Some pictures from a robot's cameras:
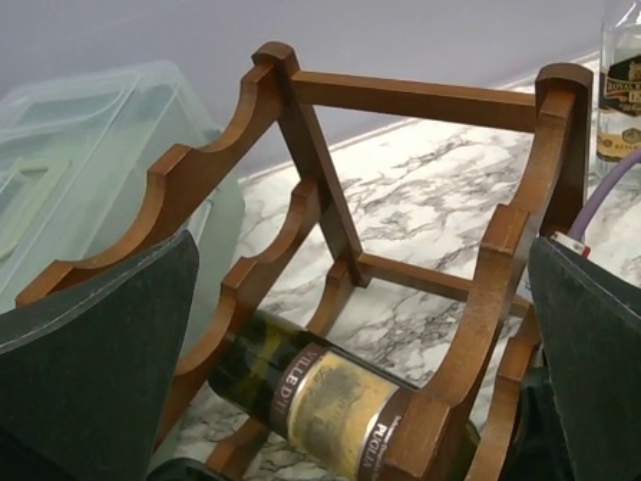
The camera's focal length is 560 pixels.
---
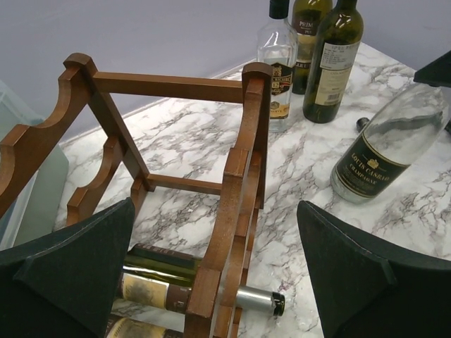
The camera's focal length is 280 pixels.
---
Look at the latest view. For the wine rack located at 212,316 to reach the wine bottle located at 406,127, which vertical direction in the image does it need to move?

Up

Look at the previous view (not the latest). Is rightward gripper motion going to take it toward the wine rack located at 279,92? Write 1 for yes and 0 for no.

0

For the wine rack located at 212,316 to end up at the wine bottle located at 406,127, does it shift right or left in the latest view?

Right

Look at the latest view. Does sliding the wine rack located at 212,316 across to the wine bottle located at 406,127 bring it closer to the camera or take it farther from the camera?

Farther

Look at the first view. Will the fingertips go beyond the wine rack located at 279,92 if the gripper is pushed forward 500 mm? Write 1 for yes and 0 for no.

1

